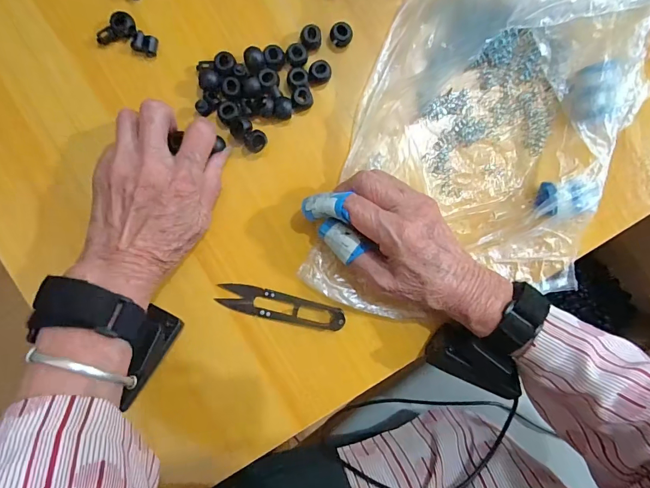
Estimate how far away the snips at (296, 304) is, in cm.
30.9
